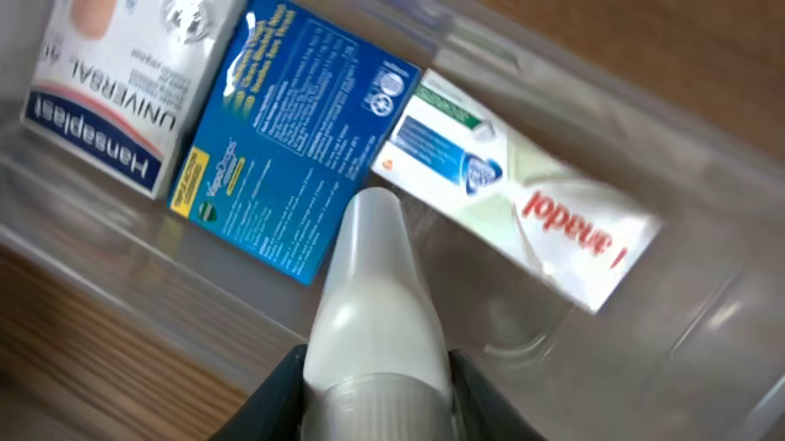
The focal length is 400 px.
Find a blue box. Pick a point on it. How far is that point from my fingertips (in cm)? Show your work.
Where the fingertips would meet: pixel (387, 365), depth ≈ 9.5 cm
Blue box: pixel (309, 96), depth ≈ 17.1 cm
Forward = object depth − fingertip depth = 17.1 − 9.5 = 7.6 cm
Right of the fingertips ≈ -3.4 cm
Down from the fingertips ≈ -8.8 cm
Total distance = √(forward² + right² + down²) = √(7.6² + (-3.4)² + (-8.8)²) = 12.1 cm
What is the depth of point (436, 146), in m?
0.170
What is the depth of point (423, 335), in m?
0.079
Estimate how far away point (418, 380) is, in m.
0.077
